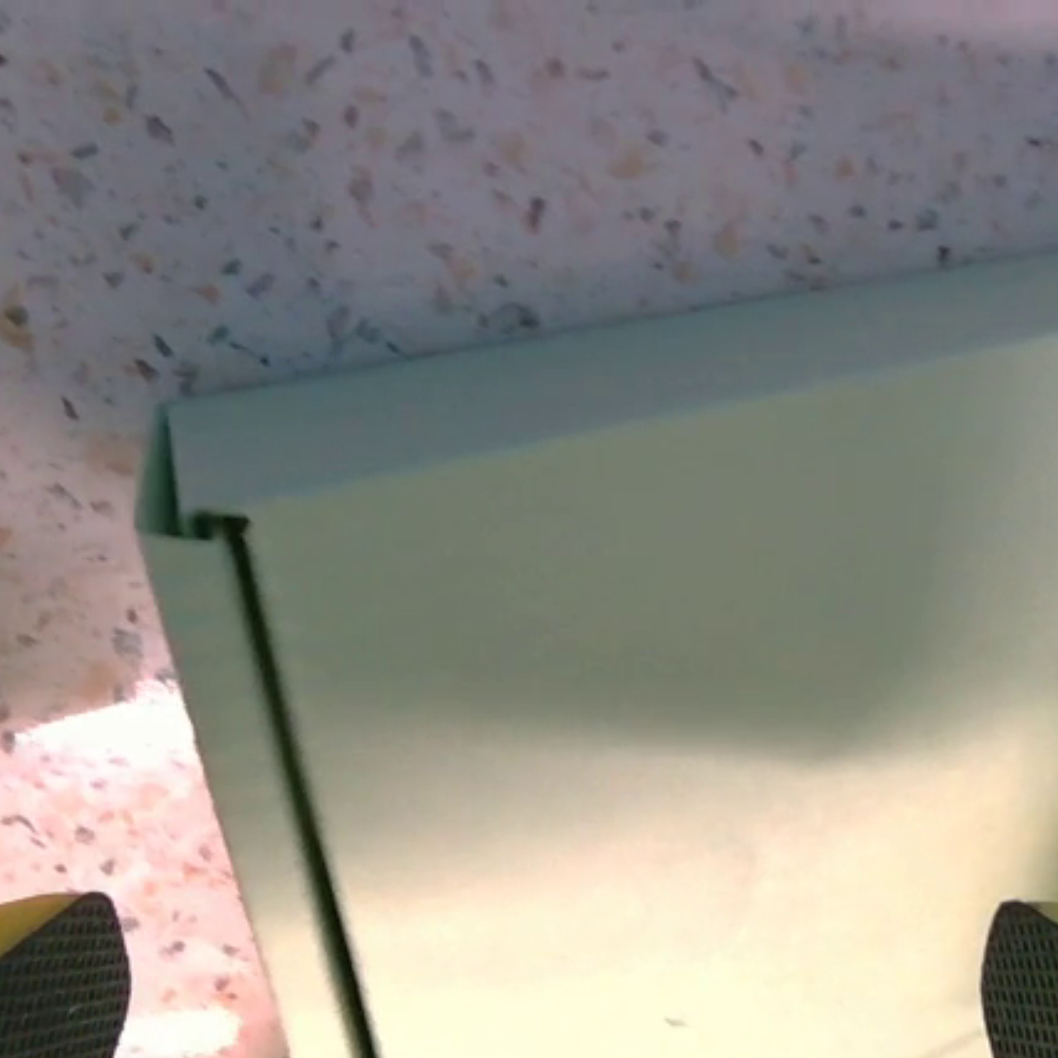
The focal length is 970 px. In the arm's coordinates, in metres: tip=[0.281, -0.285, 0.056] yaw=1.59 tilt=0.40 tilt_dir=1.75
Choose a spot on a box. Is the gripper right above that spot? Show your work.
Box: at (652, 675)
Going straight down, the gripper lands at: (528, 904)
Gap right in the image ≈ 0.012 m
Gap up in the image ≈ 0.025 m
Image right, in the arm's axes = (cos(yaw), sin(yaw)) = (cos(1.59), sin(1.59)) = (-0.019, 1.000)
Image up, in the arm's axes = (-sin(yaw), cos(yaw)) = (-1.000, -0.019)
Move = gap right · image right + gap up · image up = 0.012 · (-0.019, 1.000) + 0.025 · (-1.000, -0.019) = (-0.025, 0.012) m
Goal = tip + move = (0.281, -0.285) + (-0.025, 0.012) = (0.256, -0.273) m
Length of the move = √((-0.025)² + 0.012²) = 0.028 m
Lined up (within 0.02 m)? 0.028 ≥ 0.02, so no
